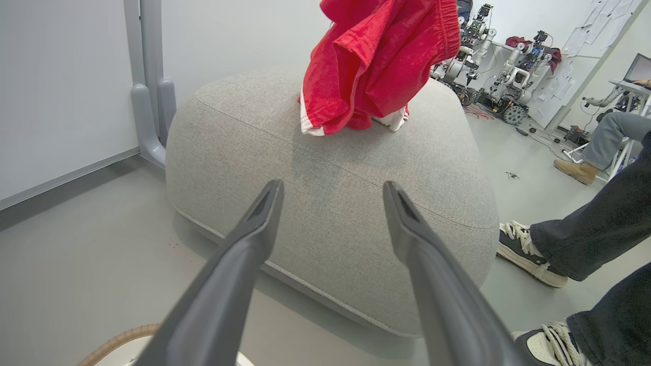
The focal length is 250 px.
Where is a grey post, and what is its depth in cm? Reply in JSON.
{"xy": [147, 101], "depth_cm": 56.3}
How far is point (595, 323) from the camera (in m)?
0.450
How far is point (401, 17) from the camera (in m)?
0.244
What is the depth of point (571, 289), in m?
0.747
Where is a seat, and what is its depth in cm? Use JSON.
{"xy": [330, 168], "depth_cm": 33.3}
